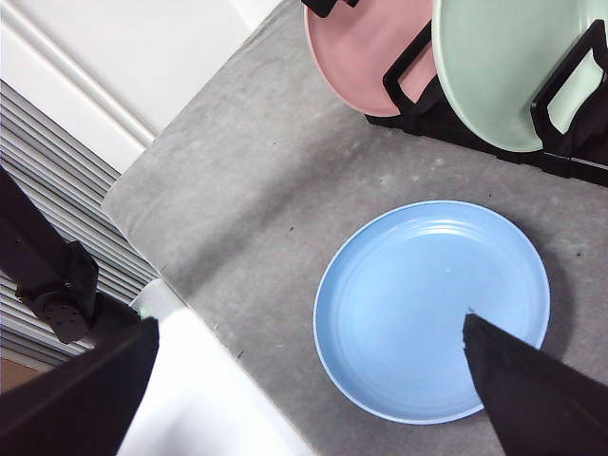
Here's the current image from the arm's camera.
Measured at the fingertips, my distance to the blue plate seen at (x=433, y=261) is 0.29 m.
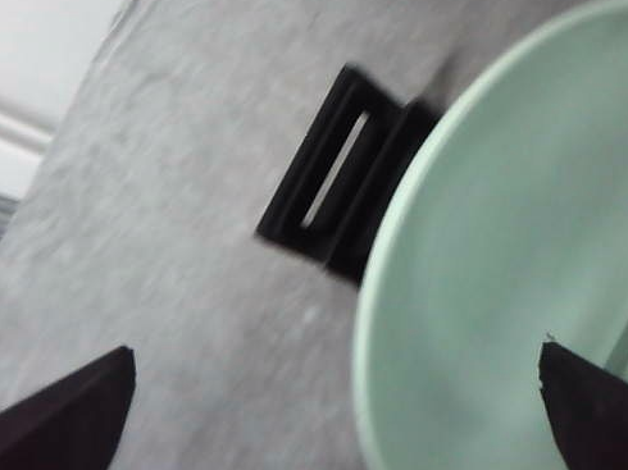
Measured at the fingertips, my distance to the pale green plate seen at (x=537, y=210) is 0.11 m.
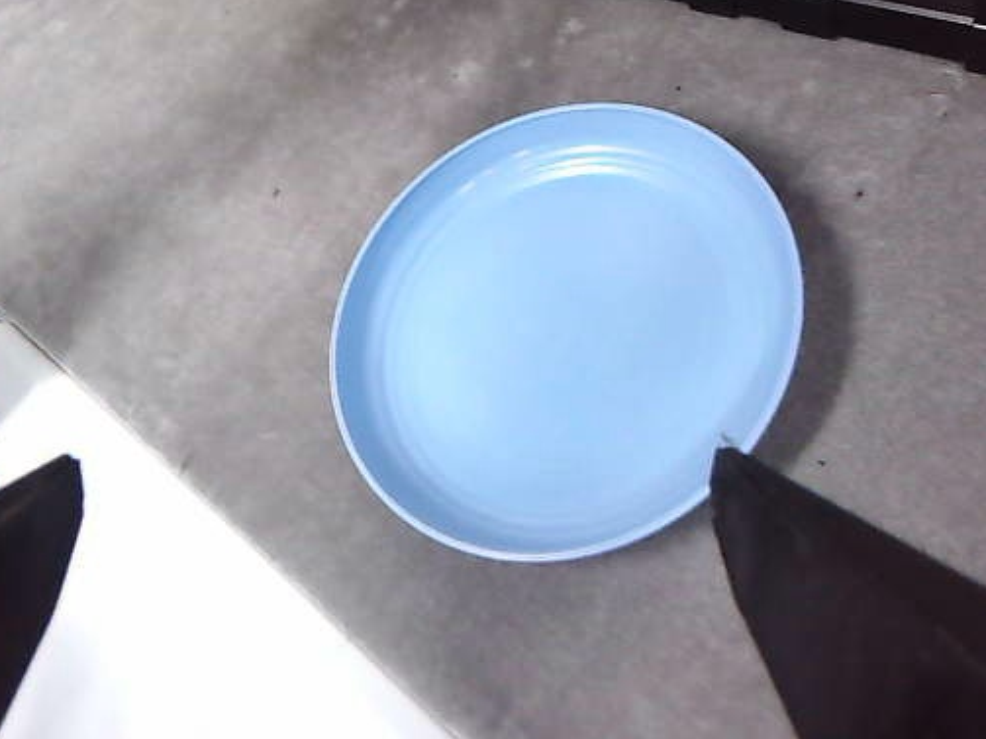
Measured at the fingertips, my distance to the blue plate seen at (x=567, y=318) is 0.26 m.
